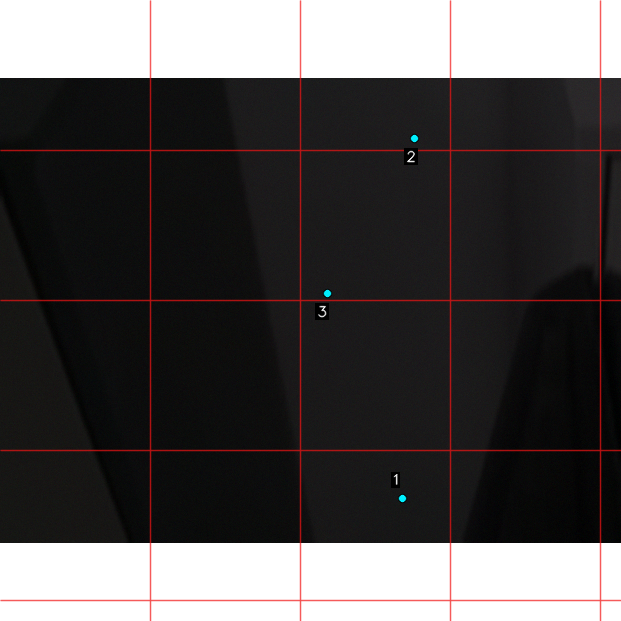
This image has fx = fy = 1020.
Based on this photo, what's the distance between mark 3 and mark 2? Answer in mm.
87
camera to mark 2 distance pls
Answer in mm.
416
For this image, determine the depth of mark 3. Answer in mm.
466
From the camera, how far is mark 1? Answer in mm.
543
